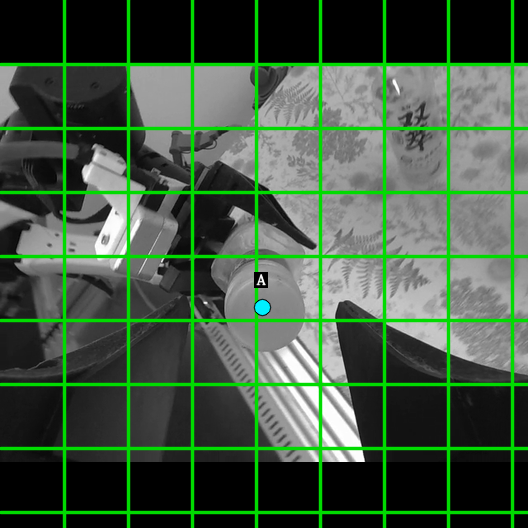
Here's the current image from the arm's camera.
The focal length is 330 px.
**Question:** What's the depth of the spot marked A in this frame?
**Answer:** about 6.1 in

